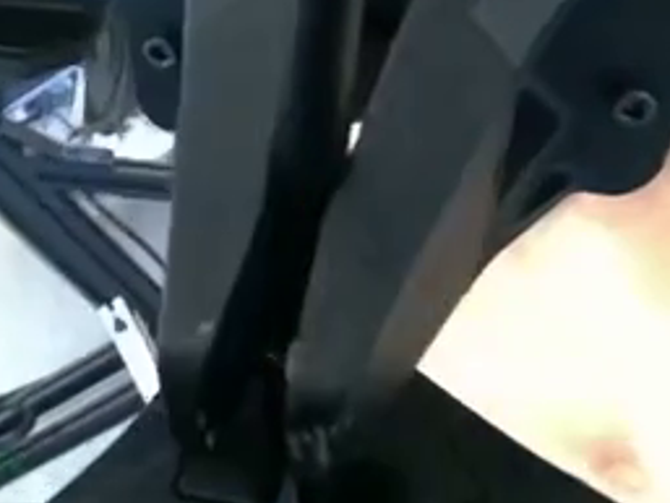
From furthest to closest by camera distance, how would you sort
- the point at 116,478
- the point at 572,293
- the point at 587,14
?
1. the point at 572,293
2. the point at 587,14
3. the point at 116,478

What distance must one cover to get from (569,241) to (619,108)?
474 millimetres

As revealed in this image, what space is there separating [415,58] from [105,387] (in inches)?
25.80

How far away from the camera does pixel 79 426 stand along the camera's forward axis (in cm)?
67.0

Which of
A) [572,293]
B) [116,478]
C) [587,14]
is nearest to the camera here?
[116,478]

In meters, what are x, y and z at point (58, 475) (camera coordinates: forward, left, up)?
(0.673, 0.225, -0.182)

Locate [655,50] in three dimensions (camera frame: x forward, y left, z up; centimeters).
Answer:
(10.7, -3.8, 2.4)

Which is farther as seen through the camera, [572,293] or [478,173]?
[572,293]

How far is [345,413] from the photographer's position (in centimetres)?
7.6

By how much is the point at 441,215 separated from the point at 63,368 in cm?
70.5

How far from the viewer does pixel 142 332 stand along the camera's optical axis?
595 millimetres

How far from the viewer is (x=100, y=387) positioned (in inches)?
27.28

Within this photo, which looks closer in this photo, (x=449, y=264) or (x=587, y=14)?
(x=449, y=264)

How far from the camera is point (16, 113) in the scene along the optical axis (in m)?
0.50

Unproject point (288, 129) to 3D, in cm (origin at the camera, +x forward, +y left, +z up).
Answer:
(7.6, 0.4, 1.1)

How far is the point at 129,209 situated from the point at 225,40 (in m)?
0.53

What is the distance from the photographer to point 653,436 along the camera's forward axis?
18.54 inches

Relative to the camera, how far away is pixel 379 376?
0.244ft

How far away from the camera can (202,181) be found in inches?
2.92

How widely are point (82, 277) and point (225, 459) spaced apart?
53.4cm

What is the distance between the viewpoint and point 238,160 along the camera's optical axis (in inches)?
2.93
